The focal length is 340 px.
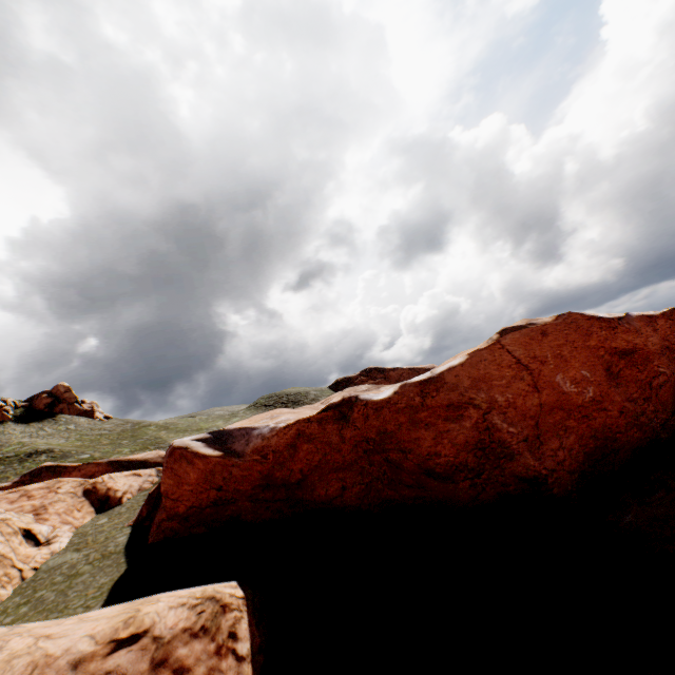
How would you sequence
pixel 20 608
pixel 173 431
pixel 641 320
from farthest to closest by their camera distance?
pixel 173 431 → pixel 641 320 → pixel 20 608

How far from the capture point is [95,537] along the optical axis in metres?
21.7

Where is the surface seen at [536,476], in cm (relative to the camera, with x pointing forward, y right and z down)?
(1609, 948, 661)

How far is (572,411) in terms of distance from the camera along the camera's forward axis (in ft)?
54.5

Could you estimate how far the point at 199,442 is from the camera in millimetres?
19859

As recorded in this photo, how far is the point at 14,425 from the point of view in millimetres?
54812

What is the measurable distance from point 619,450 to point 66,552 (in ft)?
104

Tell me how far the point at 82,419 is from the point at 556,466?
7377 cm

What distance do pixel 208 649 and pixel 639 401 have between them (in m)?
22.2

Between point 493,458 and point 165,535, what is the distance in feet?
61.6

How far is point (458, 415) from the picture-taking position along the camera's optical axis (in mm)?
15727

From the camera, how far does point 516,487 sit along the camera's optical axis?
1659cm

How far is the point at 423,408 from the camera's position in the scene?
16.0 metres

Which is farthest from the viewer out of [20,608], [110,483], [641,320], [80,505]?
[110,483]

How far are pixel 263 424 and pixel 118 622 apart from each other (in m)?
10.2

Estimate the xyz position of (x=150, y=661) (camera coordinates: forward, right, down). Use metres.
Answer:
(9.41, -5.22, 9.05)

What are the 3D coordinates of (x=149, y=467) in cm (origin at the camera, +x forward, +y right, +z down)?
(3375, -1883, 1303)

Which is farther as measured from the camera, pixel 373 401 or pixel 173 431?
pixel 173 431

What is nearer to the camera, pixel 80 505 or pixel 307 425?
pixel 307 425

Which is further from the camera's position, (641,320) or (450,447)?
(641,320)

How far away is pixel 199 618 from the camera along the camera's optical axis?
1073 cm

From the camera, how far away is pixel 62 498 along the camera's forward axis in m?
25.0

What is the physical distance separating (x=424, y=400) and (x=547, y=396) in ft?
20.1
